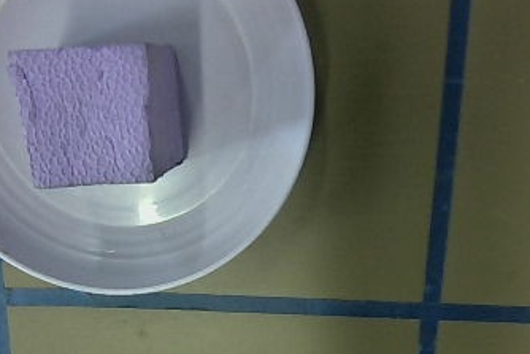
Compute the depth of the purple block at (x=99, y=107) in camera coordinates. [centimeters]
roughly 31.2cm
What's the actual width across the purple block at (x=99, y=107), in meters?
roughly 0.072m
